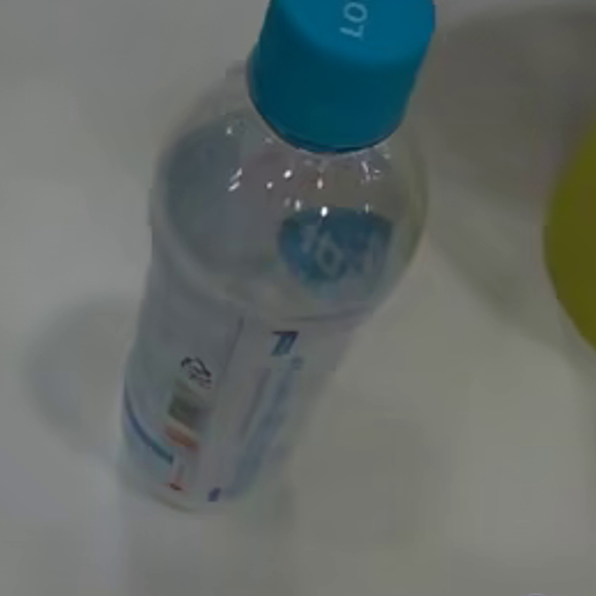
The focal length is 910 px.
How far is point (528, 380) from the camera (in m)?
0.379
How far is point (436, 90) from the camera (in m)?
0.450
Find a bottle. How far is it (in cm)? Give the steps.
Location: (270, 226)
Edge pixels: (162, 155), (384, 294)
Span in pixels = sqrt((384 - 162)^2 + (294 - 155)^2) = 262 px
Physical span: about 5.9 cm
Distance from the camera = focal length * physical span / span in pixels = 910 * 5.9 / 262 = 20.5 cm
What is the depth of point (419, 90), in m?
0.448
